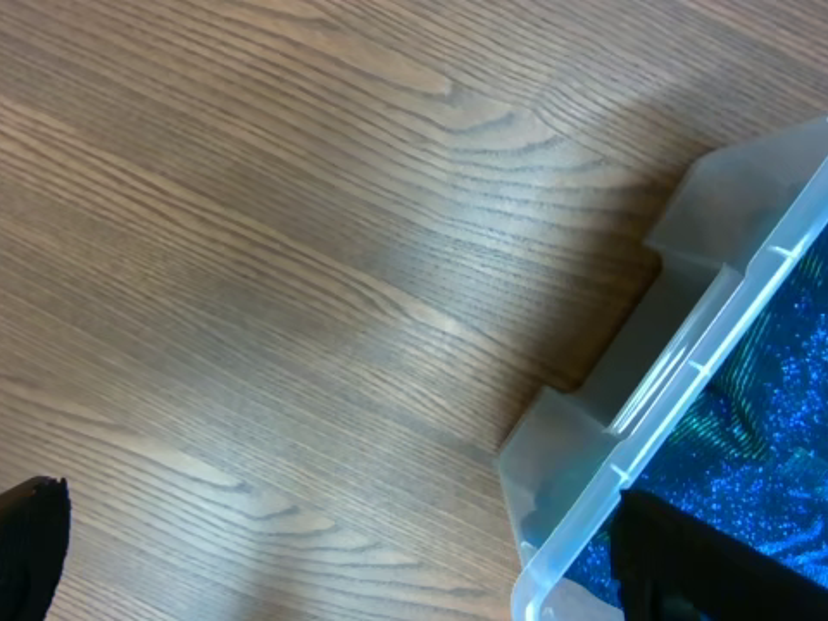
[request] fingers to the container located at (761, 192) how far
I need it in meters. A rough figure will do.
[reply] I estimate 0.25 m.
